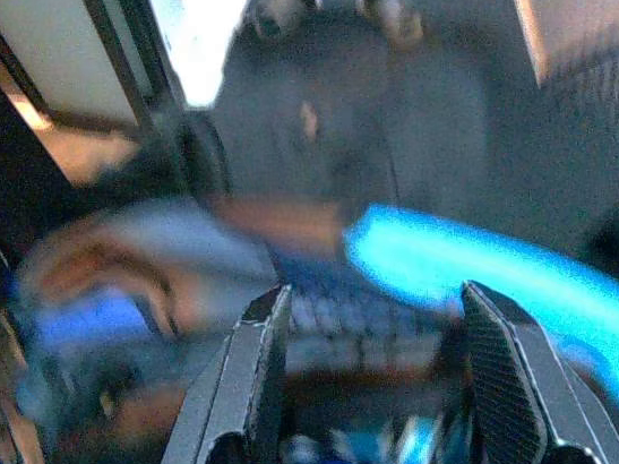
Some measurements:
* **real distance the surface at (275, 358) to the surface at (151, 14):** 99.7 cm
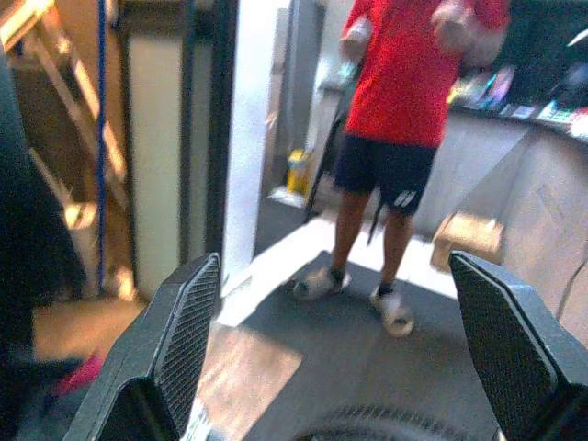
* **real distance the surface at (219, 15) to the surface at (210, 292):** 93.2 cm
